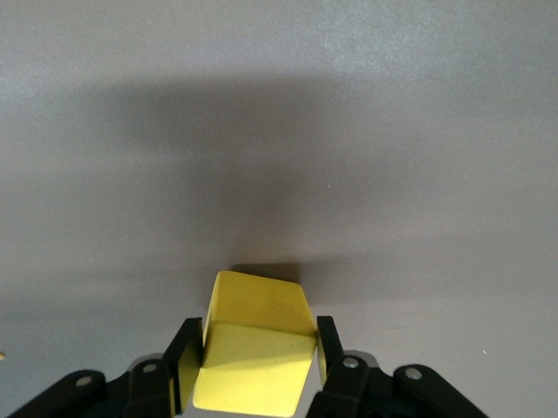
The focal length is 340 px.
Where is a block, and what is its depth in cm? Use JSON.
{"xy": [260, 326], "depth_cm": 14.6}
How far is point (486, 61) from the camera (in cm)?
14.7
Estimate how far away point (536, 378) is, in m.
0.211
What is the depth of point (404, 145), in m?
0.161
